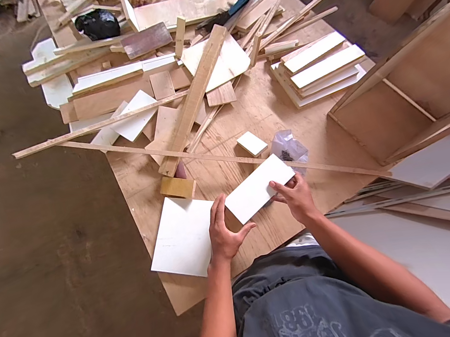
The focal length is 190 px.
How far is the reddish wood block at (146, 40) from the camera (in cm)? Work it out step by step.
Edges: (124, 50), (169, 31)
Actual size ≈ 22.6 cm
Apparent size = sqrt((169 - 124)^2 + (50 - 31)^2) = 49 px
Distance from the camera = focal length * actual size / apparent size = 190 * 22.6 / 49 = 87.6 cm
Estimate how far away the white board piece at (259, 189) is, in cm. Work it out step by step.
Edges: (232, 213), (284, 162)
Actual size ≈ 20.4 cm
Apparent size = sqrt((284 - 232)^2 + (213 - 162)^2) = 73 px
Distance from the camera = focal length * actual size / apparent size = 190 * 20.4 / 73 = 53.1 cm
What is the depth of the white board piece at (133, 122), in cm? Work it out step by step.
Edges: (150, 96), (121, 135)
Actual size ≈ 19.3 cm
Apparent size = sqrt((150 - 121)^2 + (135 - 96)^2) = 49 px
Distance from the camera = focal length * actual size / apparent size = 190 * 19.3 / 49 = 74.8 cm
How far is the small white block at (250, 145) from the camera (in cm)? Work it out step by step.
Edges: (242, 135), (262, 152)
Actual size ≈ 10.3 cm
Apparent size = sqrt((262 - 242)^2 + (152 - 135)^2) = 26 px
Distance from the camera = focal length * actual size / apparent size = 190 * 10.3 / 26 = 75.3 cm
